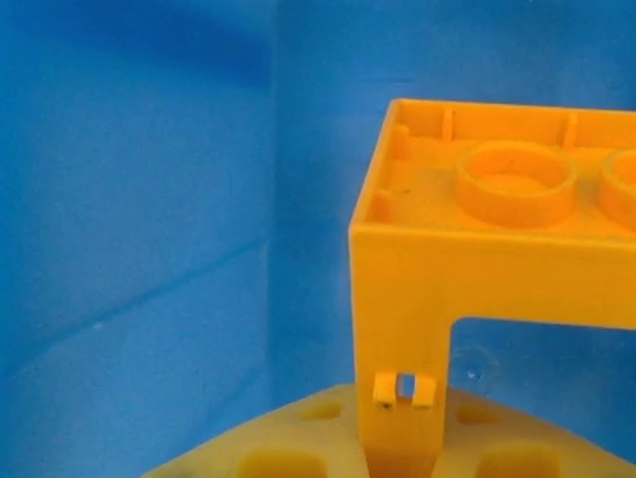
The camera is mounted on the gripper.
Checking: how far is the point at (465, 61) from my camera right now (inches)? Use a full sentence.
From the lens, the point at (465, 61) is about 6.3 inches away.
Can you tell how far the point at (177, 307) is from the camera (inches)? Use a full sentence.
The camera sees the point at (177, 307) at a depth of 5.3 inches.
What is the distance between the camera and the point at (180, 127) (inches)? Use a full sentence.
From the viewpoint of this photo, the point at (180, 127) is 5.0 inches away.
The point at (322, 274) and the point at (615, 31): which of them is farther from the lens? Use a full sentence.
For the point at (322, 274) versus the point at (615, 31), the deeper object is the point at (322, 274).
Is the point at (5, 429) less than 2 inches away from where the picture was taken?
Nope.
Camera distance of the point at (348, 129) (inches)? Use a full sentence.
The point at (348, 129) has a depth from the camera of 6.7 inches.
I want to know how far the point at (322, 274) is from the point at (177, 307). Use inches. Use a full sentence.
The segment joining the point at (322, 274) and the point at (177, 307) has a length of 2.2 inches.
